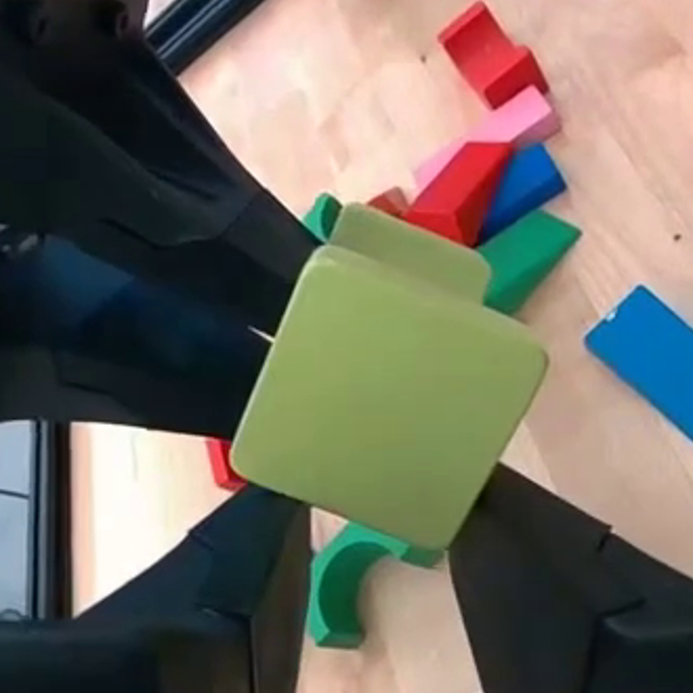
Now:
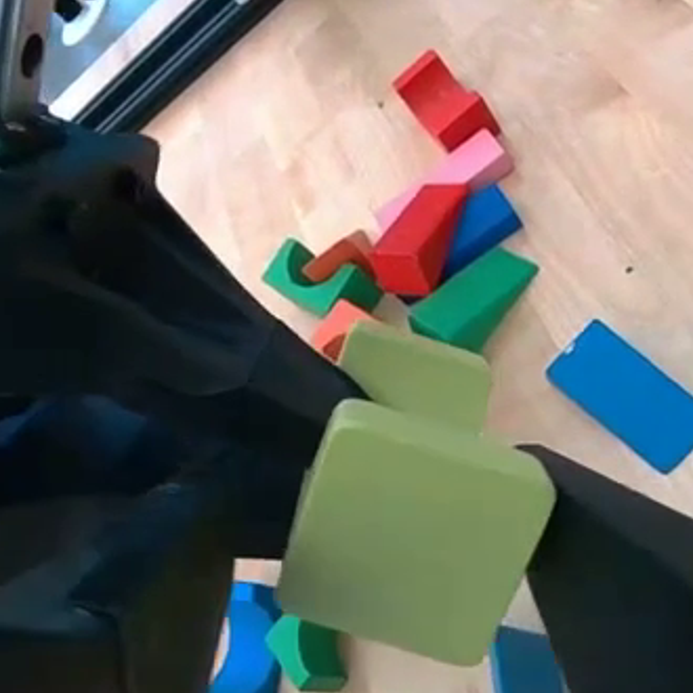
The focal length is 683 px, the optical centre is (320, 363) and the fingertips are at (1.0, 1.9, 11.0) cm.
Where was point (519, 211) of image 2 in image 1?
[564, 173]
